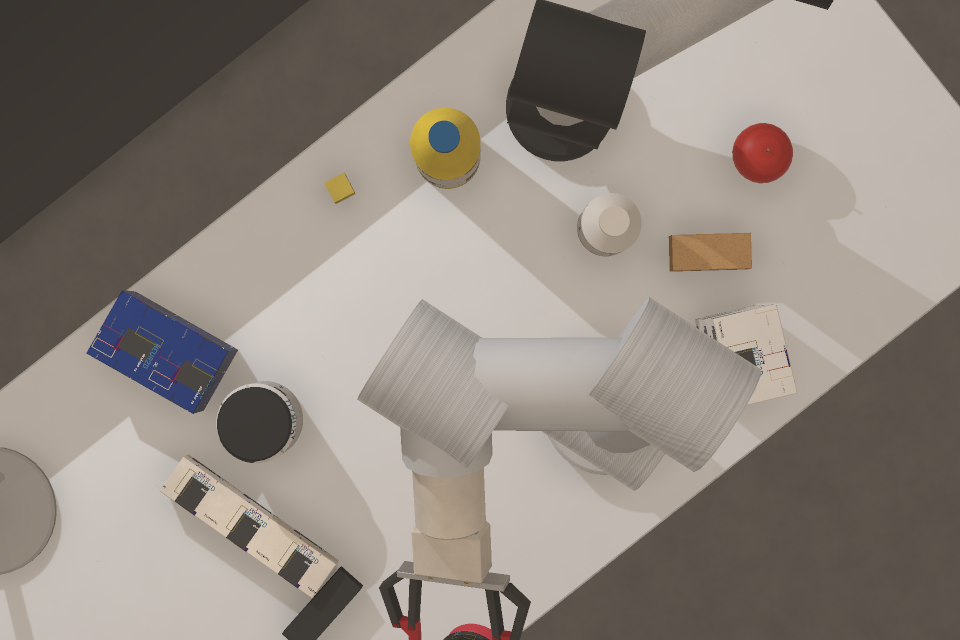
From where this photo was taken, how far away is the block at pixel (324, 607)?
The camera is 1.96 m from the block at pixel (324, 607).
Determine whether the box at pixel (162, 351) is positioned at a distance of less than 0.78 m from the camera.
No.
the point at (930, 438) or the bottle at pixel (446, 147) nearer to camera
That's the bottle at pixel (446, 147).
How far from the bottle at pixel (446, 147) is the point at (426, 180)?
Best guess: 0.21 m.
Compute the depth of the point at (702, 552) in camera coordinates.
Roughly 2.90 m from the viewpoint.
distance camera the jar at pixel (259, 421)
I'd say 1.88 m.
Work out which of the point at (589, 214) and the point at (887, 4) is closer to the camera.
the point at (589, 214)
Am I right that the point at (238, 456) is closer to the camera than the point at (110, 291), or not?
Yes.
